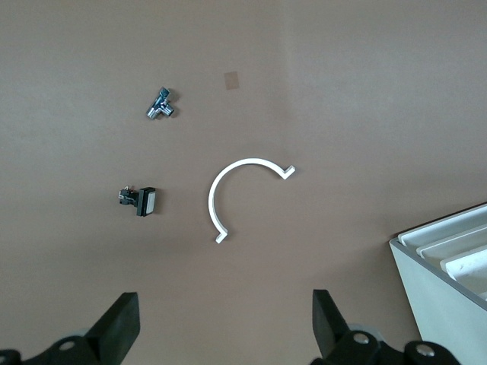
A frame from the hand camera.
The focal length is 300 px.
Aligning the claw with the white curved clip in the gripper's own frame takes 1.6 cm to the right and 7.3 cm up.
The remaining forward travel before the fingers are even with the white curved clip is 38.4 cm.
